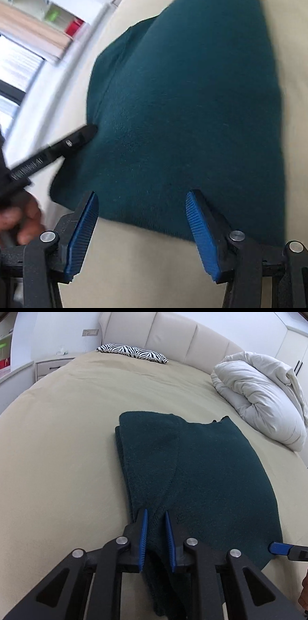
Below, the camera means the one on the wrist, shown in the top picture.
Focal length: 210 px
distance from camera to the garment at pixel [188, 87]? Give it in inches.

~6.3 inches

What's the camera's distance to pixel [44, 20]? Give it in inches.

~69.2 inches

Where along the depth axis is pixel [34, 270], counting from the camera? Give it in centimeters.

~5.6 centimeters

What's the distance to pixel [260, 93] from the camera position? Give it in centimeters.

~12.3 centimeters

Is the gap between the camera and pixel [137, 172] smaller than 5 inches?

nope

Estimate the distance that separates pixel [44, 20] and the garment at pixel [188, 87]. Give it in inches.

~97.8 inches

